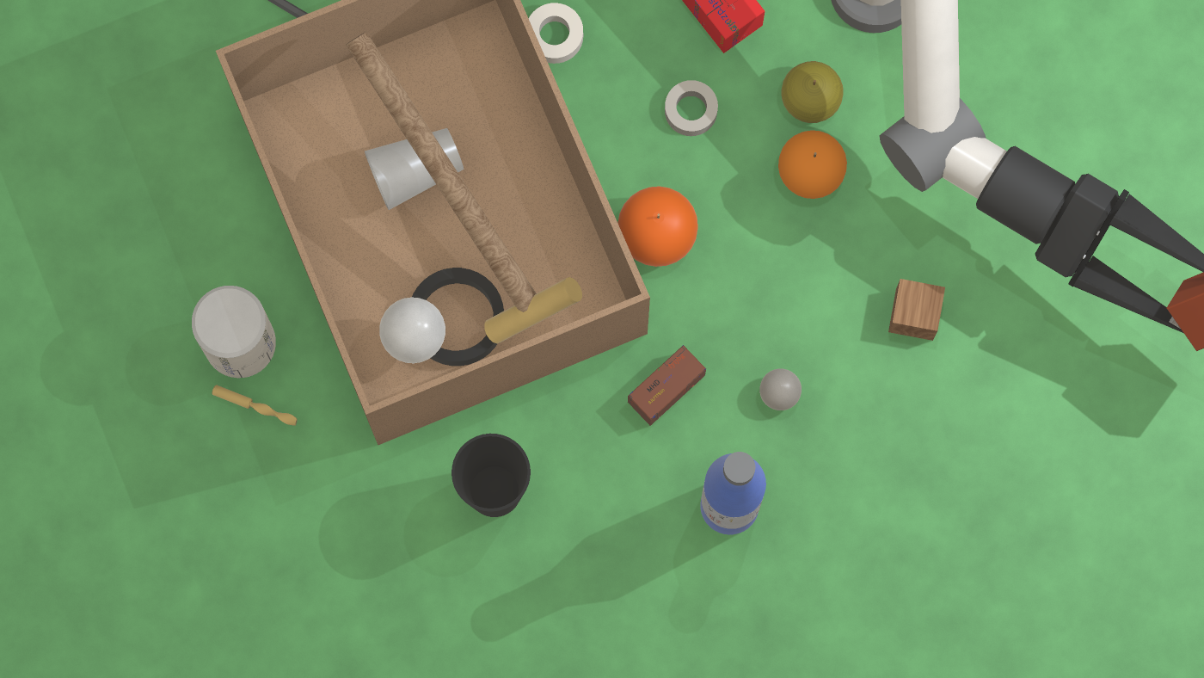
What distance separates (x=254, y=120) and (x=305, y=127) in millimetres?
54

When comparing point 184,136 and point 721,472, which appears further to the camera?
point 184,136

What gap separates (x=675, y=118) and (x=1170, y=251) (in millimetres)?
550

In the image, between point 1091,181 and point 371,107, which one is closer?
point 1091,181

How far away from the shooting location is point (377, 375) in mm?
3222

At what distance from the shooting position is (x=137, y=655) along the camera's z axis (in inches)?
124.57

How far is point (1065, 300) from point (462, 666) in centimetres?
72.7

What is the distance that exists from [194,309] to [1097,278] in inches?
35.31

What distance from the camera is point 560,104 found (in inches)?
122.40

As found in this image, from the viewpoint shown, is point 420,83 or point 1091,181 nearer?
point 1091,181

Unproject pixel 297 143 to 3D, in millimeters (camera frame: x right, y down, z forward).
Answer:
(-319, -204, 3273)

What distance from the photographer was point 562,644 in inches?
124.69

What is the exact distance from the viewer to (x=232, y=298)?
3129 mm

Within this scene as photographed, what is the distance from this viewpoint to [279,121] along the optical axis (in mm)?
3278

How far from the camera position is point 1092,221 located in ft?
9.969

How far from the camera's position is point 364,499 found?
319.8cm

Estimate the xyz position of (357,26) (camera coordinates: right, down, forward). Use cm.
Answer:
(-25.0, -32.0, 320.5)

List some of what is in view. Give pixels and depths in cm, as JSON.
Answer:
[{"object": "hammer", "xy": [464, 205], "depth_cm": 313.4}]
